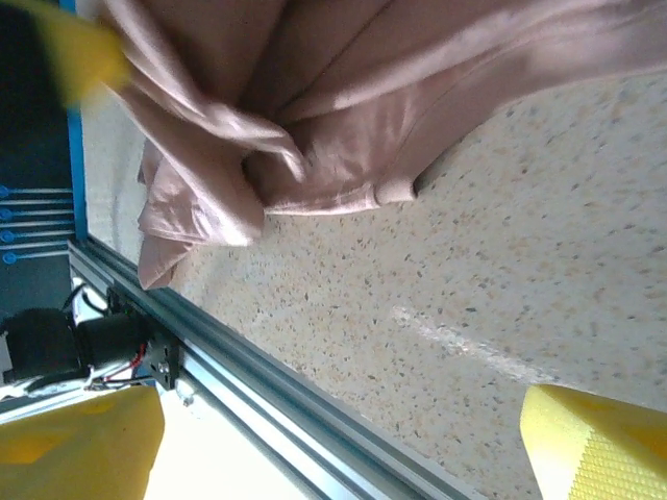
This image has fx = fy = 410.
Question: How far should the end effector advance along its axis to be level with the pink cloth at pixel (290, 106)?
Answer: 21.0 cm

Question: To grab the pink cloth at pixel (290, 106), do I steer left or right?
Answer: Left

